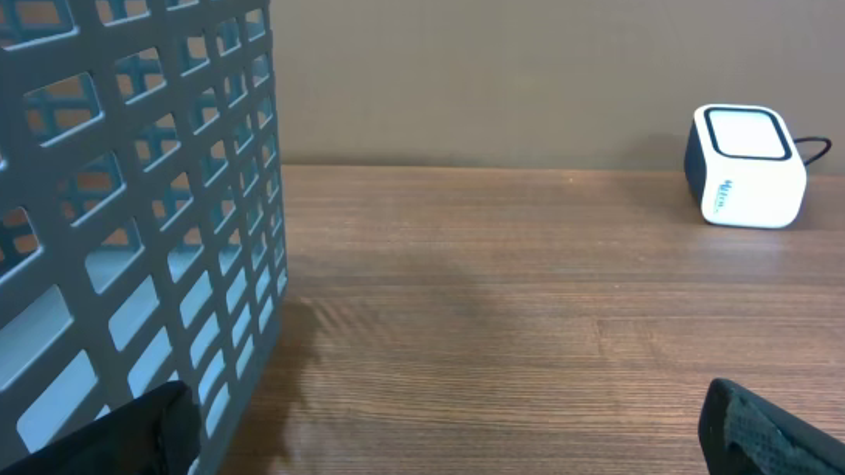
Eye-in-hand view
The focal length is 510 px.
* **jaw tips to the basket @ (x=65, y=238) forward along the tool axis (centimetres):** 4.6
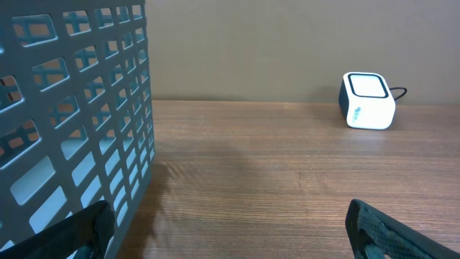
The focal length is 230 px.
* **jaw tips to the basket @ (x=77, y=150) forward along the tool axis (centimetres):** 6.2
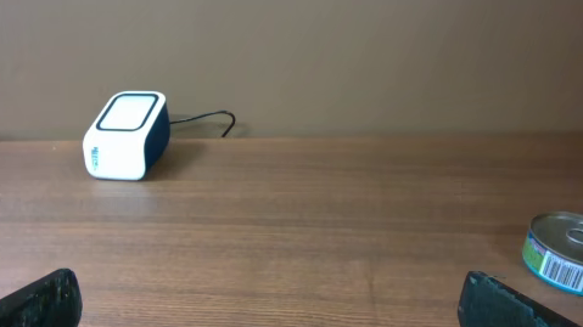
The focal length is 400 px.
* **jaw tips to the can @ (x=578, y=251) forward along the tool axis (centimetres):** 19.3
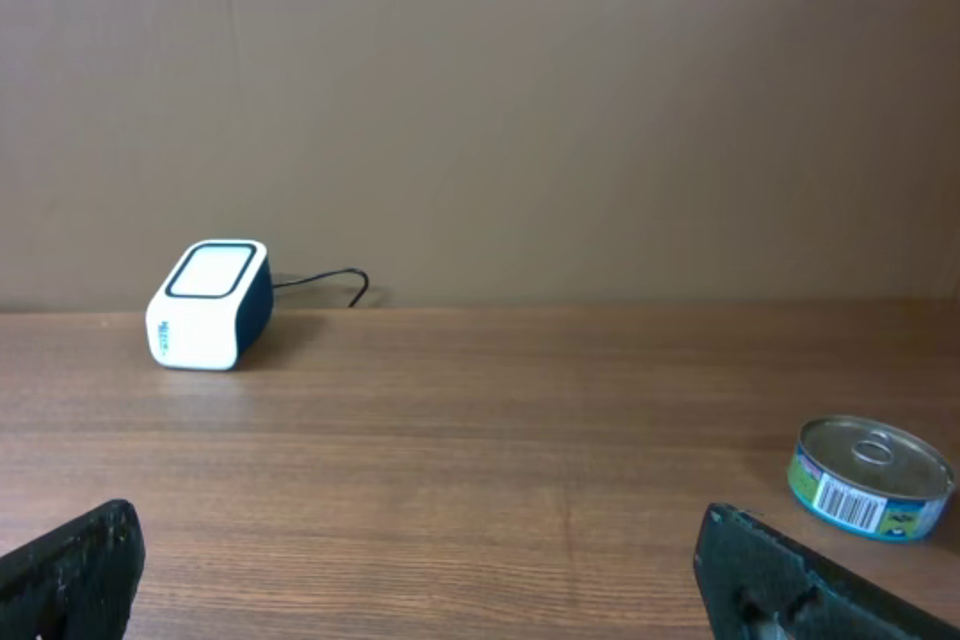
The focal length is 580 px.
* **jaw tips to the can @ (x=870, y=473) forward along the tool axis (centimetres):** 19.3
